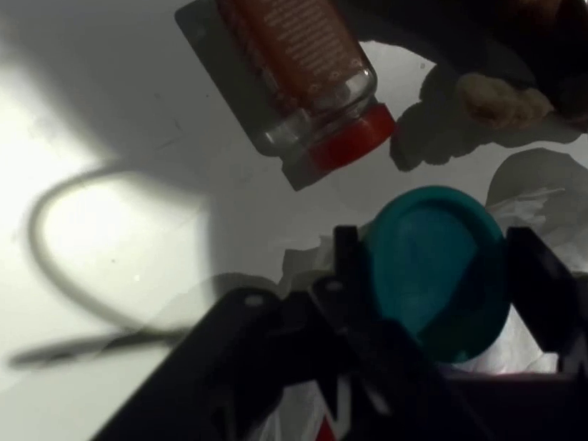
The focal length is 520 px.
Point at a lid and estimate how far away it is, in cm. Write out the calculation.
Pixel: (436, 269)
Endpoints: (424, 186), (454, 362)
Size in the image = sqrt((454 - 424)^2 + (362 - 186)^2) = 179 px
True size: about 5.3 cm
Depth = focal length * true size / size in the image = 520 * 5.3 / 179 = 15.4 cm
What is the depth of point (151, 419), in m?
0.083
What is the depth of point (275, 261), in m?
0.281
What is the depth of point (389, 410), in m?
0.080
